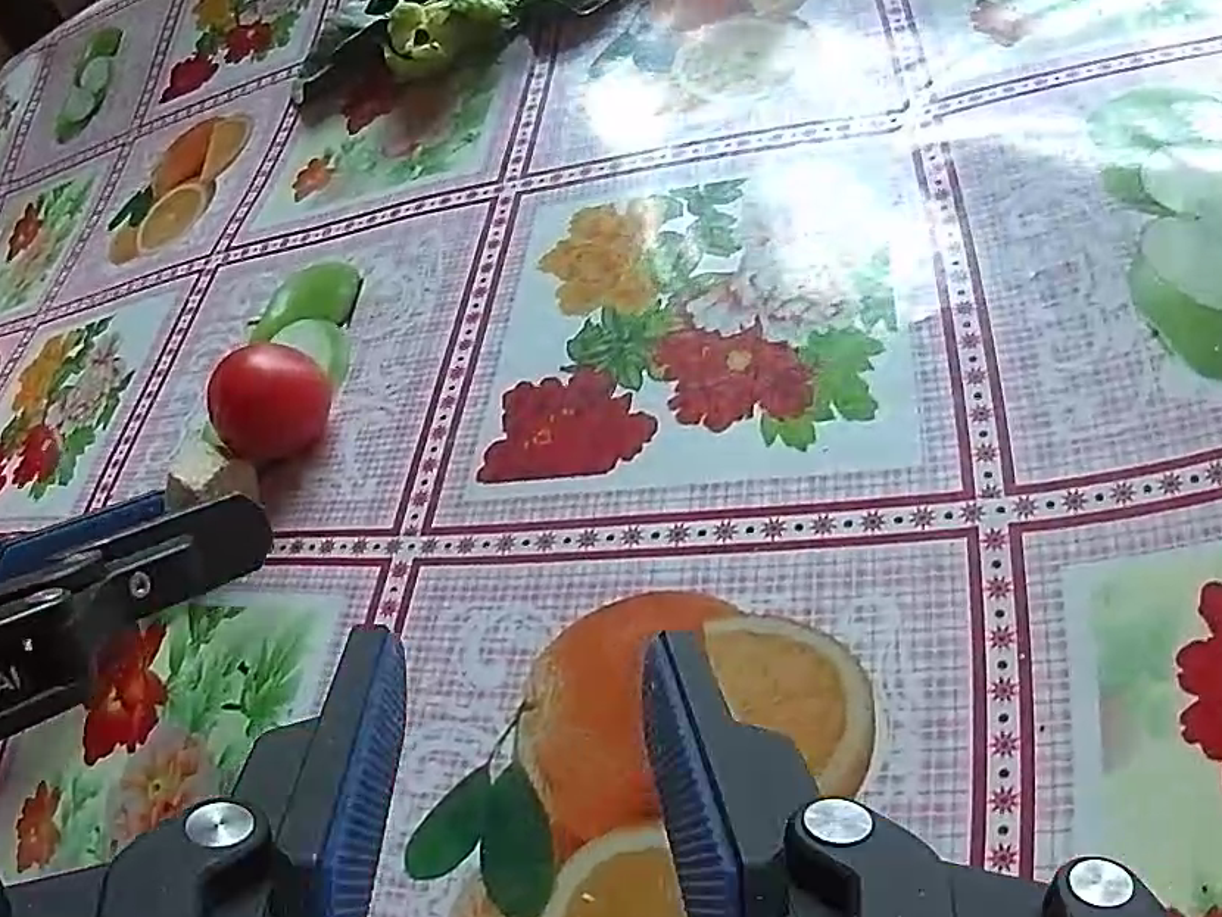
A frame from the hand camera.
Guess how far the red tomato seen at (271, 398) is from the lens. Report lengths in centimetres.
22.3
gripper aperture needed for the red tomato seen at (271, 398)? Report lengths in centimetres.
3.2
